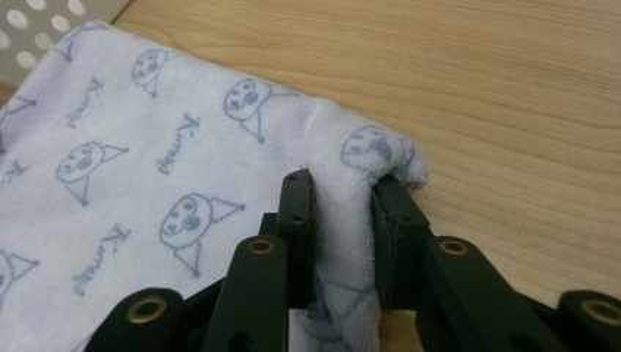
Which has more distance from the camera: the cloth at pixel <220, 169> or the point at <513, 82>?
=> point at <513, 82>
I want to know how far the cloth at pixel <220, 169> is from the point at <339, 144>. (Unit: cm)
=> 3.8
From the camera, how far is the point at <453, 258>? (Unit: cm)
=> 6.3
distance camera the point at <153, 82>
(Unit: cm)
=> 14.0
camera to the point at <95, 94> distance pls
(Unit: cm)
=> 14.8
